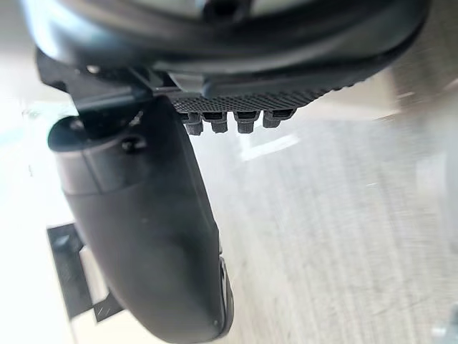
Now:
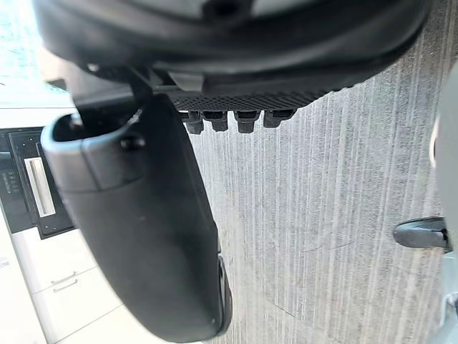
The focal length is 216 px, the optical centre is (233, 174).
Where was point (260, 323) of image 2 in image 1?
out of view
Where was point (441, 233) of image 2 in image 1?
out of view
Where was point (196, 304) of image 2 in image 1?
on the gripper
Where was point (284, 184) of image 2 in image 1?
[328, 240]
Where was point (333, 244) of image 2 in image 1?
[404, 305]
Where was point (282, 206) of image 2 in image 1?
[332, 265]
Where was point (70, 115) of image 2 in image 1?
on the gripper
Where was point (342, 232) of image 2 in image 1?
[410, 290]
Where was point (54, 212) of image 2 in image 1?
[105, 295]
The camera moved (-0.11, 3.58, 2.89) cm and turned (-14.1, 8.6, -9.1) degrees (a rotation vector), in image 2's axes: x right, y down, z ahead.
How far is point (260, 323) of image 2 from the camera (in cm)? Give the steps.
Same point in image 1: out of view, so can't triangulate
Depth by eye ≈ 97.6 cm
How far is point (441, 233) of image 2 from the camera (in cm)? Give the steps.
Same point in image 1: out of view, so can't triangulate
Depth by eye ≈ 48.2 cm
